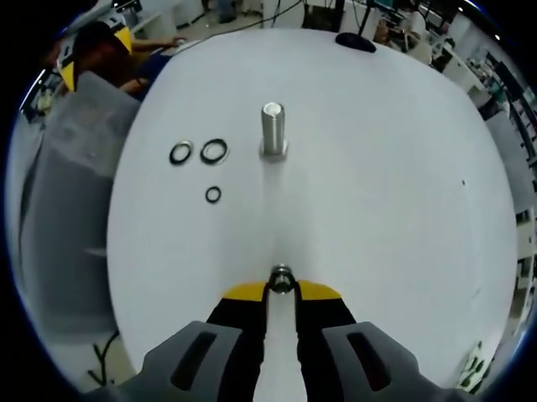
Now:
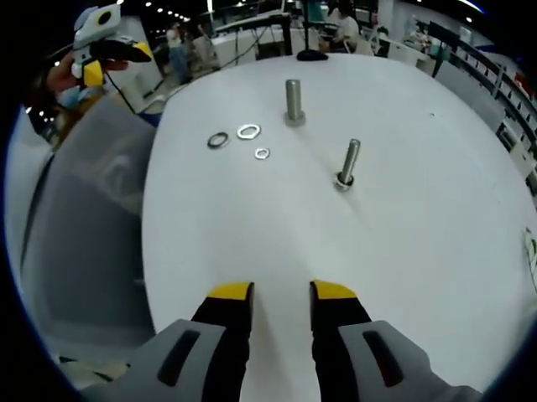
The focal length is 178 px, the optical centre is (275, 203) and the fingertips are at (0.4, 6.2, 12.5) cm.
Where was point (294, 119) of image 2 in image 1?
[270, 154]
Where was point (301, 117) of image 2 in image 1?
[280, 153]
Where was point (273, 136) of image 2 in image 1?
[239, 166]
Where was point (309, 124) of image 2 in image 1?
[290, 160]
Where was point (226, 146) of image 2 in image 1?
[185, 166]
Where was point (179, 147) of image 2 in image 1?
[147, 147]
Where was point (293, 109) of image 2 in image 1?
[271, 142]
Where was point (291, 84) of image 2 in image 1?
[271, 115]
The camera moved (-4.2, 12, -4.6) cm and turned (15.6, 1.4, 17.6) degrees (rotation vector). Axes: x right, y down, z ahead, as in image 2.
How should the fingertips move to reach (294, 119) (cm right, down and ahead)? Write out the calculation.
Same point in image 1: (270, 154)
Lens distortion: too large to triangulate
Estimated depth ≈ 22.6 cm
Right of the camera ≈ 2.6 cm
Down from the camera ≈ -11.6 cm
From the fingertips = (right, down, depth) - fingertips = (2.6, -11.6, 22.6) - (0.4, 6.2, 12.5) = (2.2, -17.8, 10.1) cm
Is that point where the fingertips would close? no
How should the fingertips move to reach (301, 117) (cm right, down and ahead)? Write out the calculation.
Same point in image 1: (280, 153)
Lens distortion: too large to triangulate
Estimated depth ≈ 22.5 cm
Right of the camera ≈ 3.7 cm
Down from the camera ≈ -11.9 cm
From the fingertips = (right, down, depth) - fingertips = (3.7, -11.9, 22.5) - (0.4, 6.2, 12.5) = (3.3, -18.1, 10.0) cm
Is that point where the fingertips would close? no
